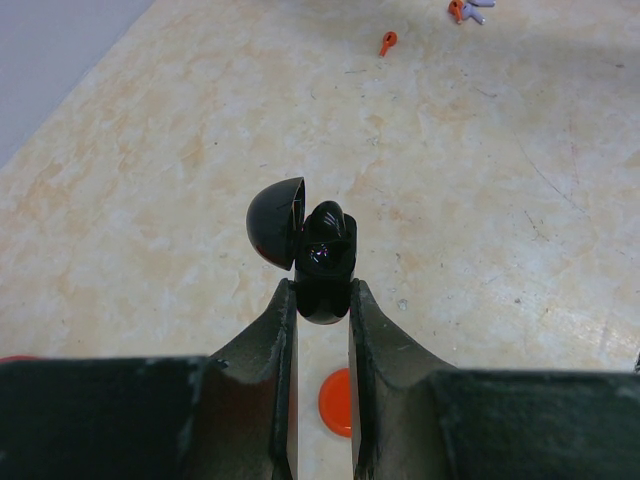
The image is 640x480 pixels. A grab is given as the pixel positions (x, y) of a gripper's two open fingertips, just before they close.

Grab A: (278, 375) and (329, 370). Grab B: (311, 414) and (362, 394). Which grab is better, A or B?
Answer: B

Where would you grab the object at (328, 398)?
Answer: [[308, 404], [362, 400]]

